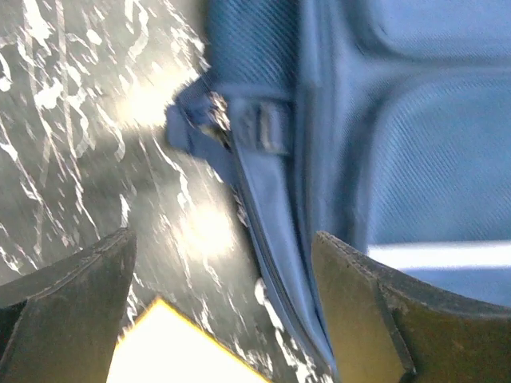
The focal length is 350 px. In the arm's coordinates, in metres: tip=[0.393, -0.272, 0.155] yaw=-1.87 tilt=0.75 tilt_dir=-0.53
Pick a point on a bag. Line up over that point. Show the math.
Bag: pixel (392, 145)
Going straight down, the gripper lands at: (189, 191)
Offset right in the picture ≈ 0.095 m
Offset up in the picture ≈ 0.039 m
Picture right, in the arm's axes = (cos(yaw), sin(yaw)) = (cos(-1.87), sin(-1.87)) = (-0.295, -0.956)
Picture up, in the arm's axes = (-sin(yaw), cos(yaw)) = (0.956, -0.295)
Move = offset right × picture right + offset up × picture up = 0.095 × (-0.295, -0.956) + 0.039 × (0.956, -0.295) = (0.009, -0.102) m
New position = tip + move = (0.393, -0.272) + (0.009, -0.102) = (0.402, -0.374) m
Length of the move = √(0.009² + (-0.102)²) = 0.102 m
Lined up before the move (within 0.02 m)? 0.102 ≥ 0.02, so no
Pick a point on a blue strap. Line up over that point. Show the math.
Blue strap: pixel (188, 115)
Going straight down, the gripper lands at: (189, 191)
Offset right in the picture ≈ -0.001 m
Offset up in the picture ≈ 0.060 m
Picture right, in the arm's axes = (cos(yaw), sin(yaw)) = (cos(-1.87), sin(-1.87)) = (-0.295, -0.956)
Picture up, in the arm's axes = (-sin(yaw), cos(yaw)) = (0.956, -0.295)
Move = offset right × picture right + offset up × picture up = -0.001 × (-0.295, -0.956) + 0.060 × (0.956, -0.295) = (0.058, -0.017) m
New position = tip + move = (0.393, -0.272) + (0.058, -0.017) = (0.451, -0.289) m
Length of the move = √(0.058² + (-0.017)²) = 0.060 m
Lined up before the move (within 0.02 m)? 0.060 ≥ 0.02, so no
